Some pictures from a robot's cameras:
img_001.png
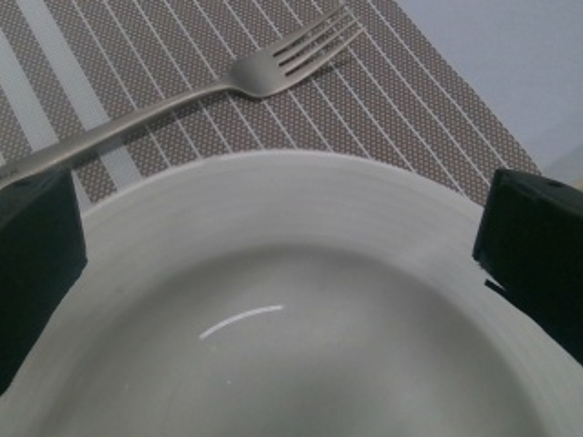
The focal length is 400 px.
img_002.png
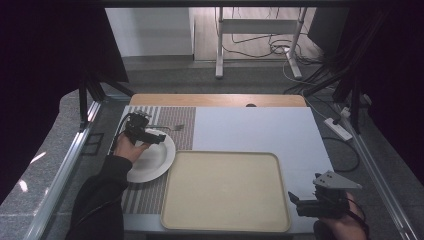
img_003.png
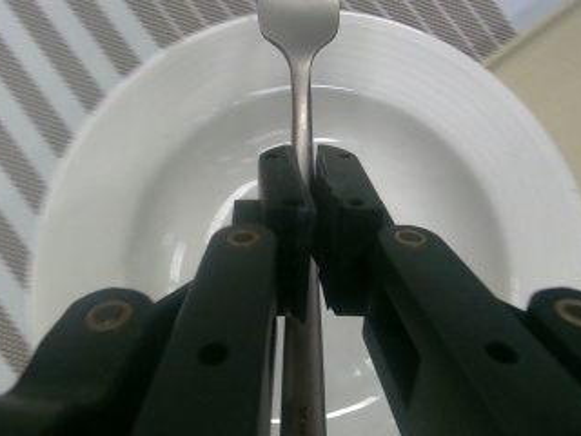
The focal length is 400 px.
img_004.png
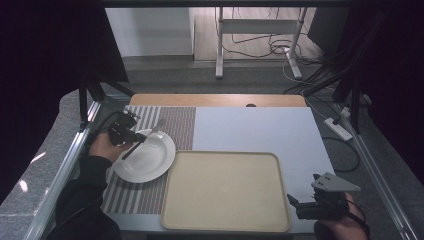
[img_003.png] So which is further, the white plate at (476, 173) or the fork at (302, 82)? The white plate.
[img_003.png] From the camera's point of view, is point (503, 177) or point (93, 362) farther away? Point (503, 177).
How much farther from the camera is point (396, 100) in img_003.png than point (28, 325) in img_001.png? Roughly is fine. 10 cm.
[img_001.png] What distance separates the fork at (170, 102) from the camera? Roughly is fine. 17 cm.
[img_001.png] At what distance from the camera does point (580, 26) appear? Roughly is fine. 21 cm.
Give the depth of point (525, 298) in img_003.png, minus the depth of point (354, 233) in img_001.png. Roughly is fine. 3 cm.
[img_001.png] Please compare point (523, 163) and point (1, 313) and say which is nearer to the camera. Point (1, 313).
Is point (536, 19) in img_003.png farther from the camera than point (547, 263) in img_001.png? Yes.
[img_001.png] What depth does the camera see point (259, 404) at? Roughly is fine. 13 cm.
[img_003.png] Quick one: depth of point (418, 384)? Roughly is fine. 6 cm.
